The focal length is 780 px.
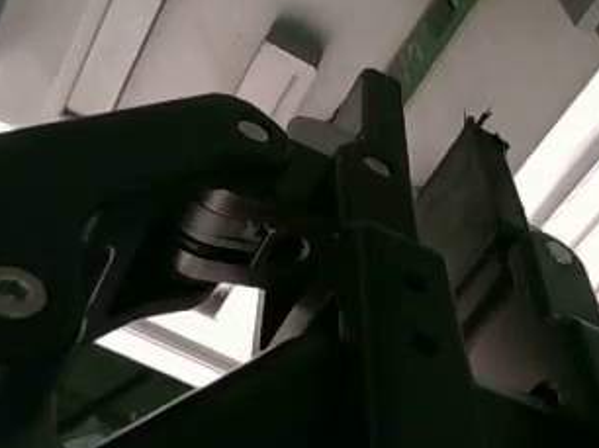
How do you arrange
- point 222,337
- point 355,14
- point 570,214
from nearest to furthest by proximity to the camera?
point 355,14
point 570,214
point 222,337

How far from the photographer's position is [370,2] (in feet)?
0.715

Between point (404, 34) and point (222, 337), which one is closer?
point (404, 34)

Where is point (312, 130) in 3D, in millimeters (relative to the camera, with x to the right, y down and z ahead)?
(2, -16, 127)

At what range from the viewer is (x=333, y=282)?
0.094 metres

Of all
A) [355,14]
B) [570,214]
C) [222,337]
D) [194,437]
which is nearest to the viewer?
[194,437]

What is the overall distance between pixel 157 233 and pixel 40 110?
164 millimetres

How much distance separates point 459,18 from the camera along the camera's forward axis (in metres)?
0.203

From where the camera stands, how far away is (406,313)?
85mm

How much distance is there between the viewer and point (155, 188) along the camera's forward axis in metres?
0.093

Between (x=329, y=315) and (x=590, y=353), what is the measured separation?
0.031 metres

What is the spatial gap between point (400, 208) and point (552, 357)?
0.096 ft

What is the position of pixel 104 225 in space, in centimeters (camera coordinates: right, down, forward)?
(-2.1, 0.0, 8.8)

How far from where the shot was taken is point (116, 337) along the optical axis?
31.1 centimetres

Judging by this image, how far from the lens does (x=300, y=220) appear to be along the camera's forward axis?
0.358ft

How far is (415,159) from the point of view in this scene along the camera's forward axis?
9.65 inches

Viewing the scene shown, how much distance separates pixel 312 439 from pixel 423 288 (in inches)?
0.95

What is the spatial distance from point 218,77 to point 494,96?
0.276ft

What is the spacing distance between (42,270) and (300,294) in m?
0.042

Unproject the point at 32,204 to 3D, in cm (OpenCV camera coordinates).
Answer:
(-2.7, -0.2, 8.2)

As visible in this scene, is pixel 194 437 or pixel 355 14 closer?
pixel 194 437

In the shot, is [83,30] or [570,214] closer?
[83,30]

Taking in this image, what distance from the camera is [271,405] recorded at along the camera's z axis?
3.00 inches
